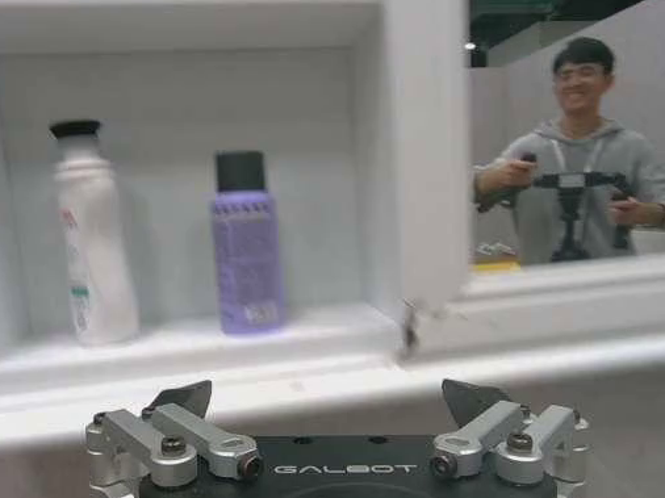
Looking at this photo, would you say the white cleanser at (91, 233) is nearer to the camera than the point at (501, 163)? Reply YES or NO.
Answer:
YES.
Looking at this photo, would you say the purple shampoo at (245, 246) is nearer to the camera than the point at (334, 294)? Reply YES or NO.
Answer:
YES.
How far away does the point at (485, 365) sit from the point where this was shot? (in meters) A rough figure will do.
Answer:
0.32 meters from the camera.
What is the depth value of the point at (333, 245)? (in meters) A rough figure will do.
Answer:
Somewhere near 0.41 meters.
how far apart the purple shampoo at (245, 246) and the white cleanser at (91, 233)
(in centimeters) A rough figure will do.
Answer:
It's about 10 centimeters.
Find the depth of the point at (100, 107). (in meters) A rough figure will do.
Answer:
About 0.36 meters.
